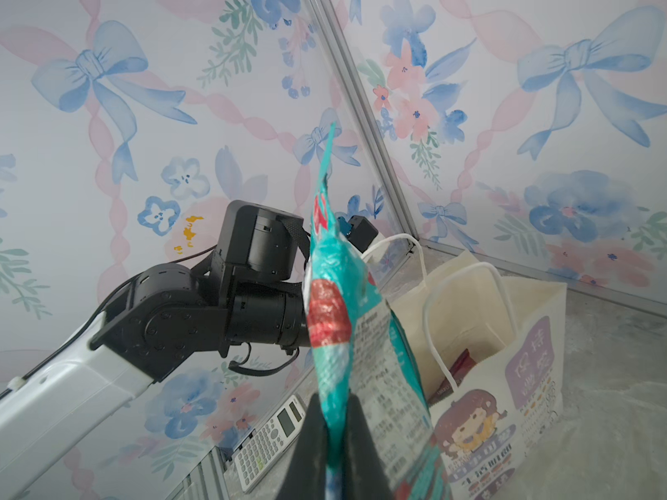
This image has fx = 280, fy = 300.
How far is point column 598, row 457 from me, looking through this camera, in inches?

14.1 in

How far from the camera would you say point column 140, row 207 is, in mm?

473 mm

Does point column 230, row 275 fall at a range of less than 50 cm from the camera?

yes

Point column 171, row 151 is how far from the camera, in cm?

48.3 cm

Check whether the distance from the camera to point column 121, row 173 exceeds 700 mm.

no

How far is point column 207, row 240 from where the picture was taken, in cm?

54.5 cm

